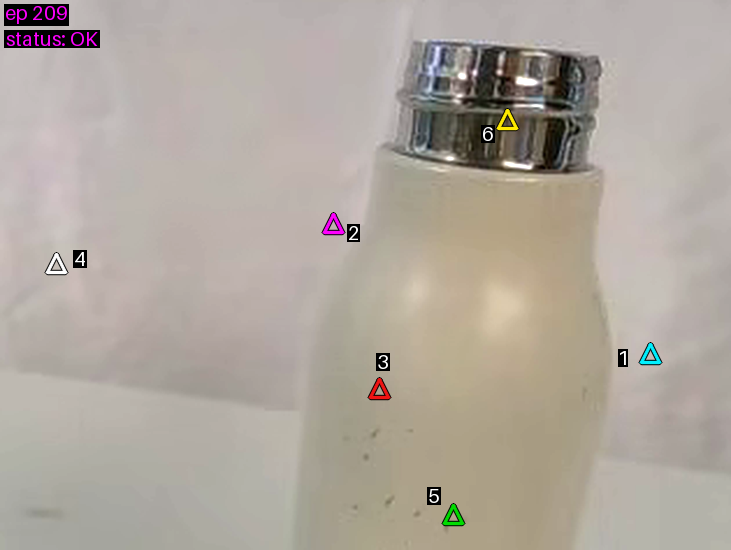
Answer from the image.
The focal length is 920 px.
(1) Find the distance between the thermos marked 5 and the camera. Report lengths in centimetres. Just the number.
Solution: 19.4
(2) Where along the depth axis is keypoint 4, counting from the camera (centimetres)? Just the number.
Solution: 60.6
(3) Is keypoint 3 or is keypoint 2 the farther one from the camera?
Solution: keypoint 2
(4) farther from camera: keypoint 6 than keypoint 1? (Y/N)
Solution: N
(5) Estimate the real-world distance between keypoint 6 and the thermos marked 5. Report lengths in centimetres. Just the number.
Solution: 8.2
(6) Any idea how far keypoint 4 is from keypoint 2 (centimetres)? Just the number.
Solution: 19.1
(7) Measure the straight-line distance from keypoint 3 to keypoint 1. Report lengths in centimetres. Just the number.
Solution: 41.7
